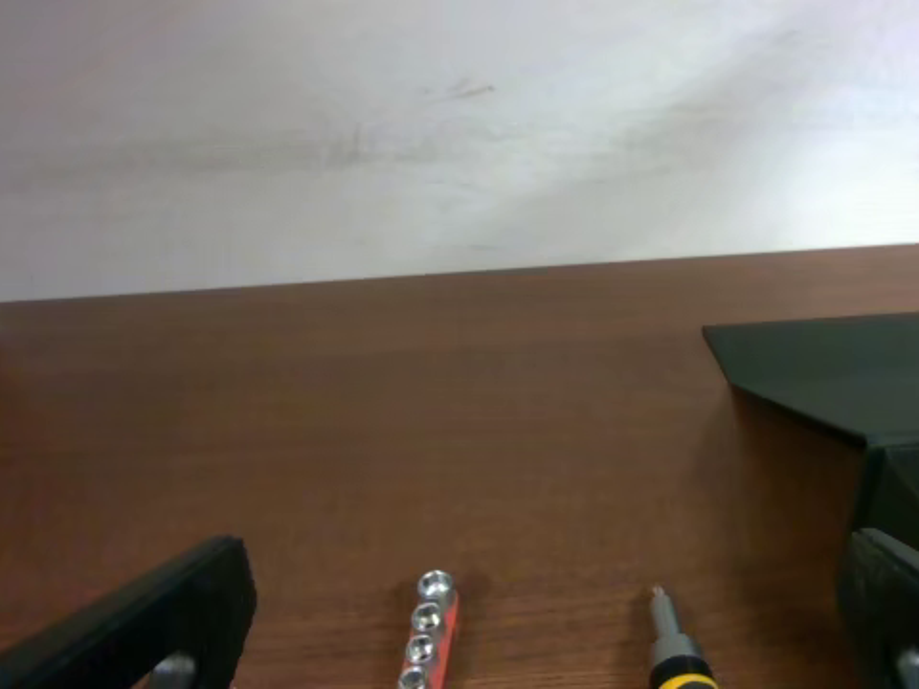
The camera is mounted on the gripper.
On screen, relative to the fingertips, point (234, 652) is lower.
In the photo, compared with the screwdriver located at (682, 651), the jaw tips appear higher.
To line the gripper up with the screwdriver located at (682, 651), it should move 5 centimetres to the right and 14 centimetres down.
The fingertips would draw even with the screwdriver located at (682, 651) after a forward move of 9 centimetres.
